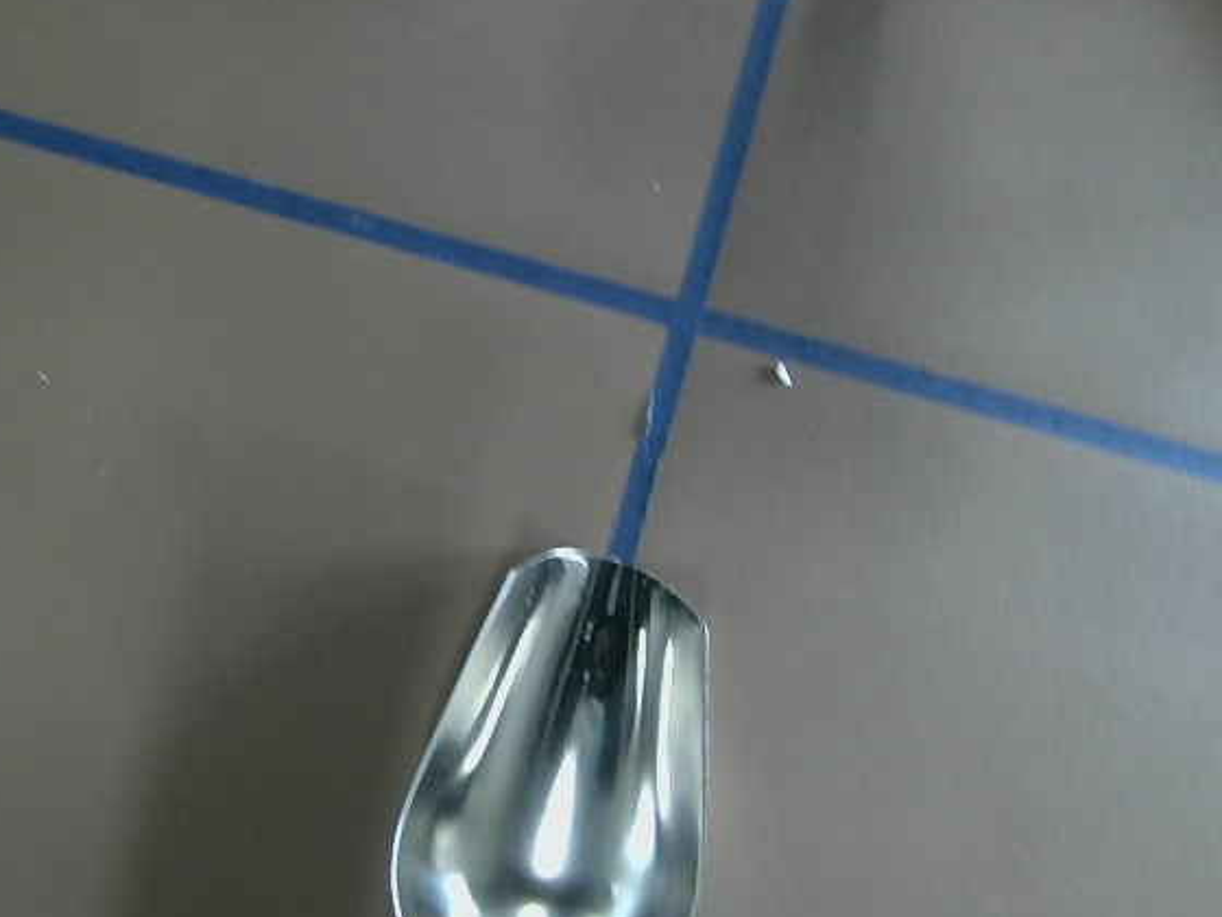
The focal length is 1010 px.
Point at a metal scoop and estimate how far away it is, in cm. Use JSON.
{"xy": [550, 826], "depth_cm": 33.1}
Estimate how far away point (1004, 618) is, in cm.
35.6
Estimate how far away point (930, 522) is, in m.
0.357
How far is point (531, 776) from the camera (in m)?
0.331
